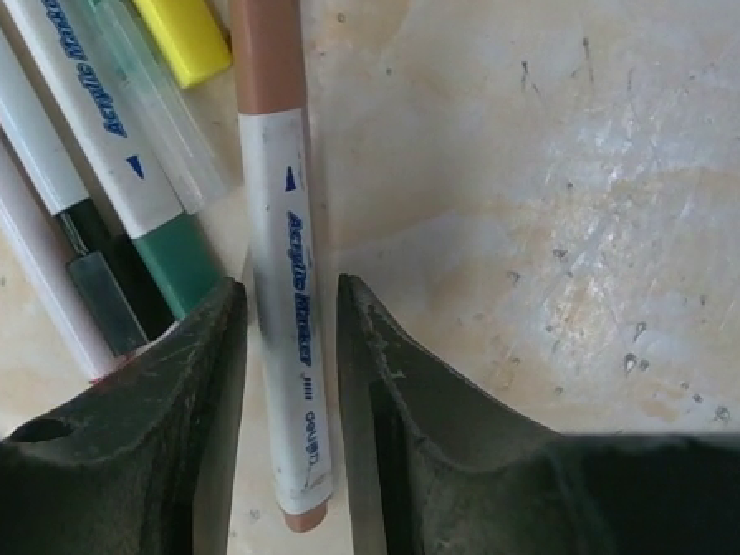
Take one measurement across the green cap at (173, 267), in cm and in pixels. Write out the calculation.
Physical size ≈ 1.3 cm
Edges: (154, 279), (207, 249)
Size in pixels = √((207 - 154)² + (279 - 249)²) = 61 px
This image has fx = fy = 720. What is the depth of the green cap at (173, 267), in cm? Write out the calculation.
Depth = focal length · physical size / size in pixels = 720 · 1.3 / 61 = 15.3 cm
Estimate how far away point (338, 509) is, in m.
0.165
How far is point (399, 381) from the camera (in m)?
0.092
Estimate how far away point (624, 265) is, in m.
0.140
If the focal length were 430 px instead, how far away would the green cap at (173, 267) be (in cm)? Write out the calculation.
Depth = focal length · physical size / size in pixels = 430 · 1.3 / 61 = 9.2 cm
